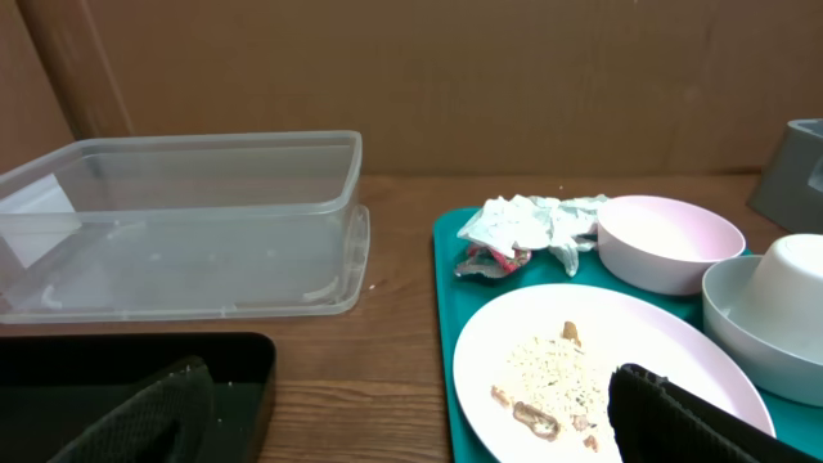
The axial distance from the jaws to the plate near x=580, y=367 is 151 mm.
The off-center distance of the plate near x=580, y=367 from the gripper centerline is 118 mm right.
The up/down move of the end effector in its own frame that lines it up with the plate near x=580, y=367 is 141 mm down.
